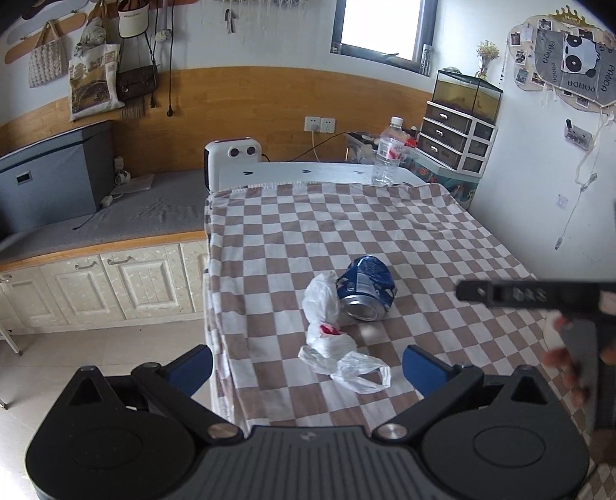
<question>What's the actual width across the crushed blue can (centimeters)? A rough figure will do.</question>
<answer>8 cm.</answer>
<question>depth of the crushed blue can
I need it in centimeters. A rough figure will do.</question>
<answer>37 cm.</answer>
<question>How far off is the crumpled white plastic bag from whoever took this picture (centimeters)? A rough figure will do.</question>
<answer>32 cm.</answer>
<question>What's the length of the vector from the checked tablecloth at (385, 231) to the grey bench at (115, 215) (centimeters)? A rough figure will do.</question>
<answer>99 cm.</answer>
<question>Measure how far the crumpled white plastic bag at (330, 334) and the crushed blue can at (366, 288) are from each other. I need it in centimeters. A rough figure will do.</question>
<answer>8 cm.</answer>
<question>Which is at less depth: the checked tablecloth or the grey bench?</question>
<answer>The checked tablecloth.</answer>
